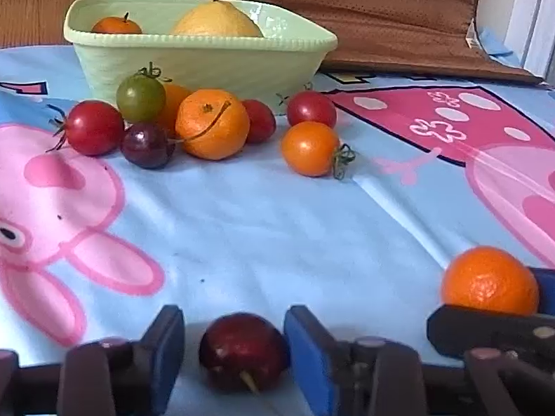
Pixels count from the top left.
### An arm moving in from the image's right side grabs the first object it reaches horizontally. Which is it, the green tomato seen at (141, 96) or the dark red round cherry seen at (238, 344)?
the dark red round cherry

### Sweeping the gripper from the image's right edge toward its left edge, which object does it meet first, the green tomato seen at (141, 96) or the red cherry tomato seen at (308, 106)?
the red cherry tomato

### If the red cherry tomato seen at (308, 106) were picked up and set down right beside the dark red round cherry seen at (238, 344), would it have moved mostly toward the camera or away from the camera?
toward the camera

### Suppose a haze effect is added that grows stronger toward the bottom of the picture; which of the red cherry tomato seen at (308, 106) or the dark red round cherry seen at (238, 344) looks hazier?
the dark red round cherry

### Is it correct to say that the red cherry tomato seen at (308, 106) sits nearer to the camera than the dark red round cherry seen at (238, 344)?
no

### With y measured upward from the image's bottom edge, which of the red cherry tomato seen at (308, 106) or the dark red round cherry seen at (238, 344) comes first when sorting by y ascending?
the dark red round cherry

